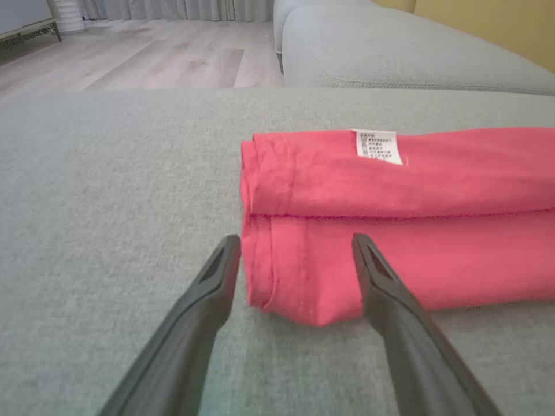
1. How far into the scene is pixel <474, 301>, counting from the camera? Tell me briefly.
The camera is 4.3 inches from pixel <474, 301>.
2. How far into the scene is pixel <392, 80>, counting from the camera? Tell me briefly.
The camera is 19.7 inches from pixel <392, 80>.
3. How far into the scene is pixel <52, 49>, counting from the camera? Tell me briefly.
The camera is 80.1 inches from pixel <52, 49>.
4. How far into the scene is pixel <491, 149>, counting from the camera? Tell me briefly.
The camera is 6.8 inches from pixel <491, 149>.
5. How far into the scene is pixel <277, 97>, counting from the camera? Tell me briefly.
The camera is 11.7 inches from pixel <277, 97>.
